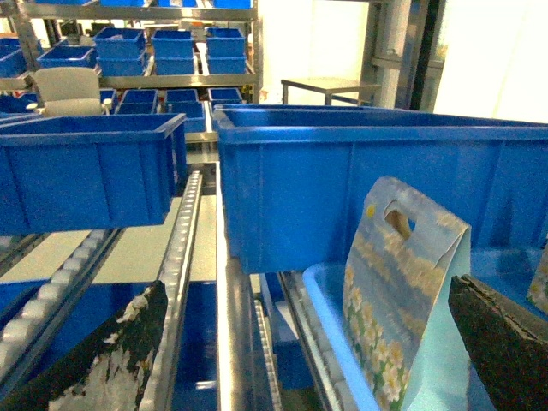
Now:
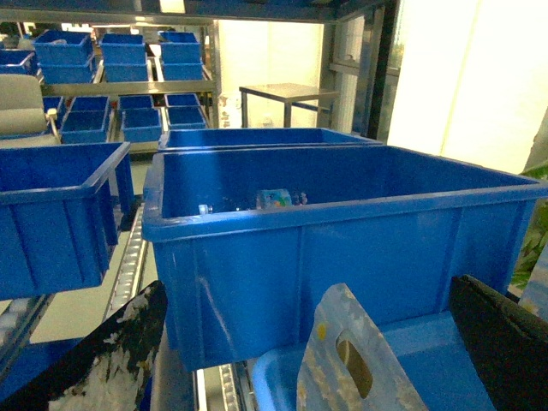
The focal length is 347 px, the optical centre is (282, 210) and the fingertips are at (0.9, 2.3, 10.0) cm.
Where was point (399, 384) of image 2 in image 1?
[439, 214]
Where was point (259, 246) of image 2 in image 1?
[315, 158]
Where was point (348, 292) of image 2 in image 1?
[394, 179]
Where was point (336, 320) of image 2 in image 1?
[384, 197]
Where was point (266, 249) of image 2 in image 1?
[321, 162]
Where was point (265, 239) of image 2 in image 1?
[320, 152]
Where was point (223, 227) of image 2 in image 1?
[285, 135]
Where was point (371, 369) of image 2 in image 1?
[415, 218]
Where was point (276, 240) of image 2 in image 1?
[329, 154]
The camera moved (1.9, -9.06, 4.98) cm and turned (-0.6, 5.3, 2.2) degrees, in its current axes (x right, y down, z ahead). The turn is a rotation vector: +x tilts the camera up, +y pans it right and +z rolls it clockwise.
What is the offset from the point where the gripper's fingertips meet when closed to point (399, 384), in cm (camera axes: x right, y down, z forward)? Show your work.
In image 1: (439, 214)
Lens distortion: small
With the camera's turn undone = (439, 214) rotated by (0.6, -5.3, -2.2) degrees = (402, 205)
Parallax in y = 205 - 384 = -179 px
Pixels from centre = 205 - 210 = -5 px
Depth = (focal length × move down - pixels from centre × move ahead) / parallax = (347 × (-9.06) - (-5) × 4.98) / (-179) = (-3143.82 - (-24.9)) / (-179) = -3118.92 / (-179) = 17.4 cm
Right of the camera ≈ 6.0 cm
Down from the camera ≈ 8.8 cm
Offset = (right, down, depth) - fingertips = (6.0, 8.8, 17.4) - (0.9, 2.3, 10.0) = (5.1, 6.5, 7.4) cm
If I closed now, would that point be between the fingertips? no
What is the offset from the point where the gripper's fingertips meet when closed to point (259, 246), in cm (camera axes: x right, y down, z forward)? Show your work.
In image 1: (315, 158)
Lens distortion: small
With the camera's turn undone = (315, 158) rotated by (0.6, -5.3, -2.2) degrees = (281, 154)
Parallax in y = 154 - 246 = -92 px
Pixels from centre = 154 - 210 = -56 px
Depth = (focal length × move down - pixels from centre × move ahead) / parallax = (347 × (-9.06) - (-56) × 4.98) / (-92) = (-3143.82 - (-278.88)) / (-92) = -2864.94 / (-92) = 31.1 cm
Right of the camera = (x - centre x) × depth / focal length = (259 - 282) × 31.1 / 347 = -2.1 cm
Down from the camera = (y - centre y) × depth / focal length = (246 - 210) × 31.1 / 347 = 3.2 cm
Offset = (right, down, depth) - fingertips = (-2.1, 3.2, 31.1) - (0.9, 2.3, 10.0) = (-3.0, 0.9, 21.1) cm
If I closed now, would that point be between the fingertips? no
